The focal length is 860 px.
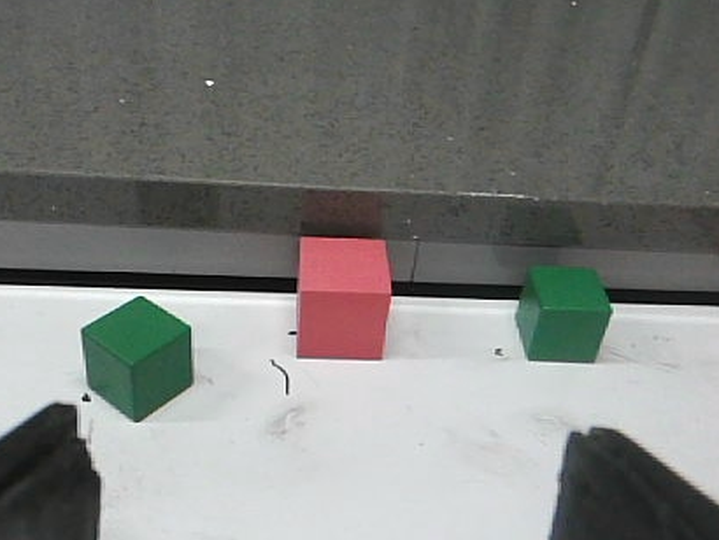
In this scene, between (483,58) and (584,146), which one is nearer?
(584,146)

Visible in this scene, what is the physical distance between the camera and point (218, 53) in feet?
2.416

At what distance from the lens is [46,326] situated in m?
0.582

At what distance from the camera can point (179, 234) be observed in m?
0.602

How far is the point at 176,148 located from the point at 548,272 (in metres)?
0.274

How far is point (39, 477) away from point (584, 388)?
0.526m

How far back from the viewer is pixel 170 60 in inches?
28.27

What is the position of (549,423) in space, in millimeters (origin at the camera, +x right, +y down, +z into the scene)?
(122, 98, 553)

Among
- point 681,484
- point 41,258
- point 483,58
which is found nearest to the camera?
point 681,484

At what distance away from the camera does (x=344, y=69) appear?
28.88 inches

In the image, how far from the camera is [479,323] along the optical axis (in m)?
0.627

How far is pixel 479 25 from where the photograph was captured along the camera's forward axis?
2.770 feet

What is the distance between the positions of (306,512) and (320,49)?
0.436 m

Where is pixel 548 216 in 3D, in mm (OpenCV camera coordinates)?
(132, -37, 604)

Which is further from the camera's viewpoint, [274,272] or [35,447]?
[274,272]

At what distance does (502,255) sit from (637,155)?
133mm

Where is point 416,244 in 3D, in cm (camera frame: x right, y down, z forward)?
(4.1, -1.8, 61.8)

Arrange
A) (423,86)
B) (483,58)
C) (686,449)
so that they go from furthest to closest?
(483,58) → (423,86) → (686,449)

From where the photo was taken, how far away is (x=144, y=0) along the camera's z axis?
32.12 inches

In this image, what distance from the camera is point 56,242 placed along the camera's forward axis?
1.977 feet

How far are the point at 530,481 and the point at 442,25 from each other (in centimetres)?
48.5

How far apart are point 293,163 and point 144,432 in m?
0.209

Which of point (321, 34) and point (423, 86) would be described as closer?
point (423, 86)
